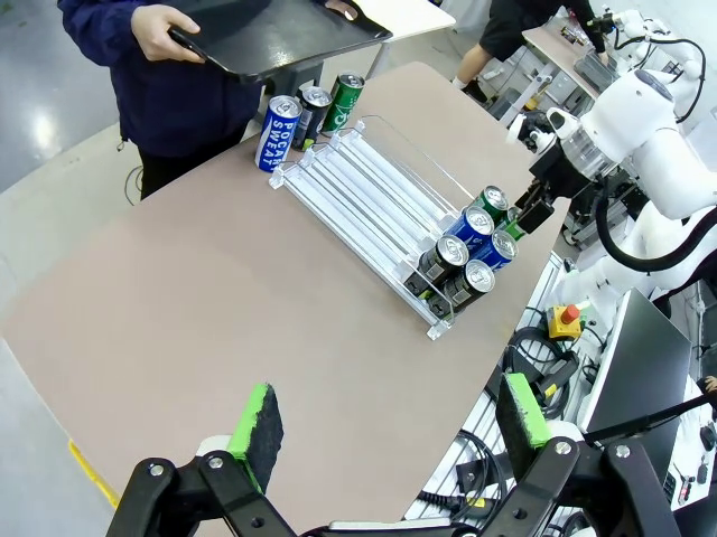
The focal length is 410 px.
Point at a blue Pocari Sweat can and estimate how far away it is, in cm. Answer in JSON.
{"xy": [474, 224], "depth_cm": 59.1}
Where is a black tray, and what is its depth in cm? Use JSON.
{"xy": [252, 38], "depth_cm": 55.4}
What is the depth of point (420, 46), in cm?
293.4
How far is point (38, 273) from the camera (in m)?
1.22
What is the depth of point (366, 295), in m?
0.63
